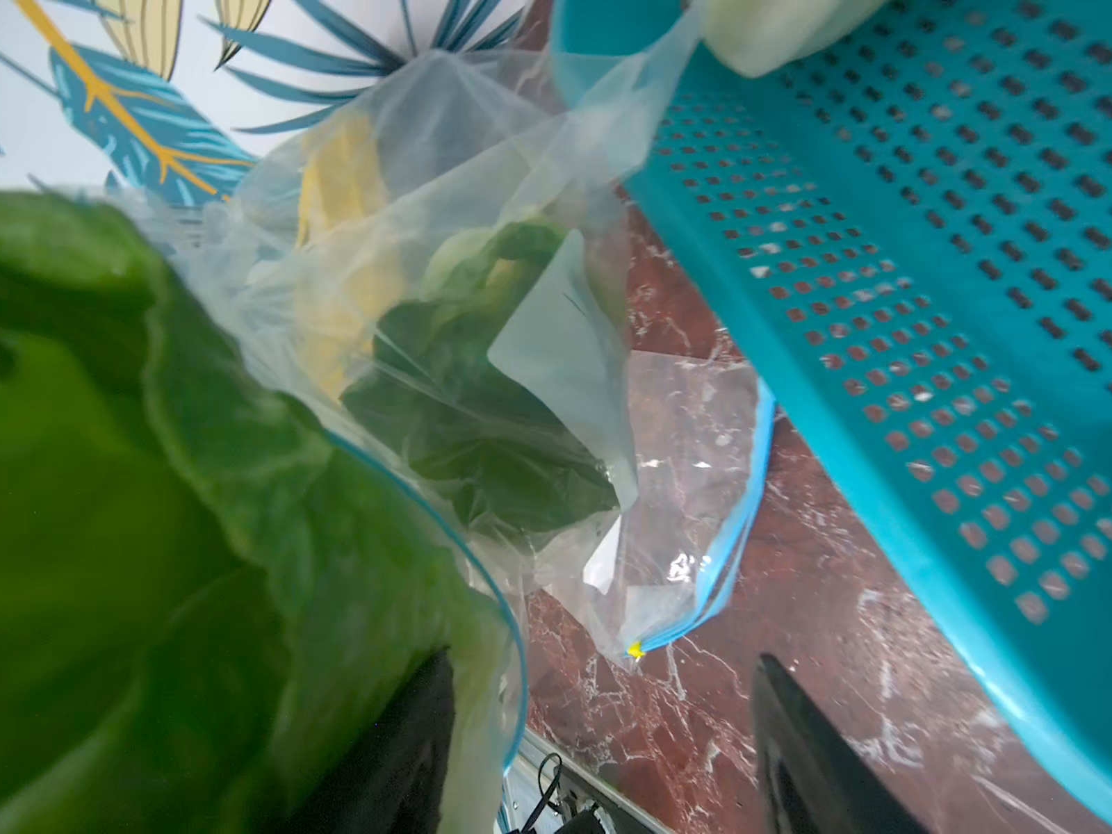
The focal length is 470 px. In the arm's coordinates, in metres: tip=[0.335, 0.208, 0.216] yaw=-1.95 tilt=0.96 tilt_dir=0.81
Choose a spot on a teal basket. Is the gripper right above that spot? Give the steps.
Teal basket: pixel (962, 218)
Spot straight below the gripper: (954, 488)
Gap right in the image ≈ -0.005 m
Gap up in the image ≈ 0.111 m
Image right, in the arm's axes = (cos(yaw), sin(yaw)) = (cos(-1.95), sin(-1.95)) = (-0.370, -0.929)
Image up, in the arm's axes = (-sin(yaw), cos(yaw)) = (0.929, -0.370)
Move = gap right · image right + gap up · image up = -0.005 · (-0.370, -0.929) + 0.111 · (0.929, -0.370) = (0.105, -0.036) m
Target = tip + move = (0.335, 0.208) + (0.105, -0.036) = (0.440, 0.172) m
Distance to move = √(0.105² + (-0.036)²) = 0.111 m
Lined up (within 0.02 m)? 0.111 ≥ 0.02, so no
